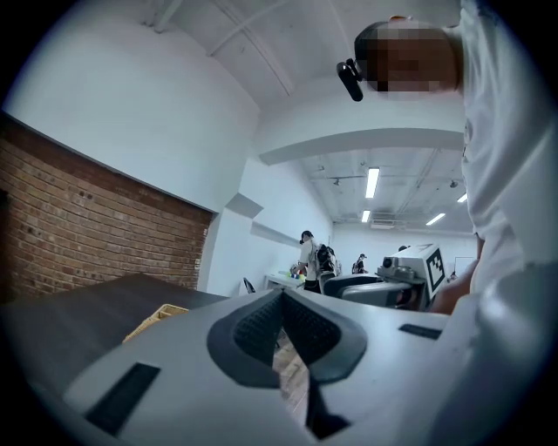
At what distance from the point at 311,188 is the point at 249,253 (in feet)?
7.61

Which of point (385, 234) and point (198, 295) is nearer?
point (198, 295)

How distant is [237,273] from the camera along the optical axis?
1.30 metres

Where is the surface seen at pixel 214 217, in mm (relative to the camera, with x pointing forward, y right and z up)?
(1215, -642, 68)

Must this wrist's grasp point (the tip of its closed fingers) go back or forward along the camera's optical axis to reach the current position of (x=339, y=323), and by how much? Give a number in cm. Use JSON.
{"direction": "back", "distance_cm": 5.5}

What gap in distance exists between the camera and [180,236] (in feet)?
3.26

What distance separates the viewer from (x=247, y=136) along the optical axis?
1384mm

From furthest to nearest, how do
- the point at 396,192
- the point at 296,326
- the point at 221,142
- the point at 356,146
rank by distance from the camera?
the point at 396,192 → the point at 221,142 → the point at 356,146 → the point at 296,326

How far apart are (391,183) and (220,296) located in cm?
389.9

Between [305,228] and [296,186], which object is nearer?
[296,186]

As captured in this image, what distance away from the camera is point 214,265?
3.550 feet

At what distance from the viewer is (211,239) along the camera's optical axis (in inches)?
45.03

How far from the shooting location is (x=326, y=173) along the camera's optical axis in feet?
9.26

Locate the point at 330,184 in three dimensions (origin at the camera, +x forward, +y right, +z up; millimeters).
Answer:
(3172, 1320, 1031)

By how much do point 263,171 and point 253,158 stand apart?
0.19m

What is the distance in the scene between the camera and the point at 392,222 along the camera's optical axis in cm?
410.9

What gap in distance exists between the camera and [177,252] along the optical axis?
97.0 centimetres

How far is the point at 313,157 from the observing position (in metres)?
2.43

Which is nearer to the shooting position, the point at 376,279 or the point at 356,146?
the point at 376,279

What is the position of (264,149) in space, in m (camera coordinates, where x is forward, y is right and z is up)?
(1.277, -0.156, 0.794)

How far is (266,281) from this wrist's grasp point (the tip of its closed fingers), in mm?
2061

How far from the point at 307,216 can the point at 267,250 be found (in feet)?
4.59

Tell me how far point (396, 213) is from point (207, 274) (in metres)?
5.70

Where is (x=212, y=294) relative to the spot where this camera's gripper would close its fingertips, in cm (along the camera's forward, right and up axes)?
(71.9, -49.5, -46.1)

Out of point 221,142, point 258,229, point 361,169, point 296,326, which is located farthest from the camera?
point 361,169

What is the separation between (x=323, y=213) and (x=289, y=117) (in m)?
3.36

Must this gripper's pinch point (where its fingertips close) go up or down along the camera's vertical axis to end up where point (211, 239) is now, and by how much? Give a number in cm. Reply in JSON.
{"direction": "down", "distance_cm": 8.6}
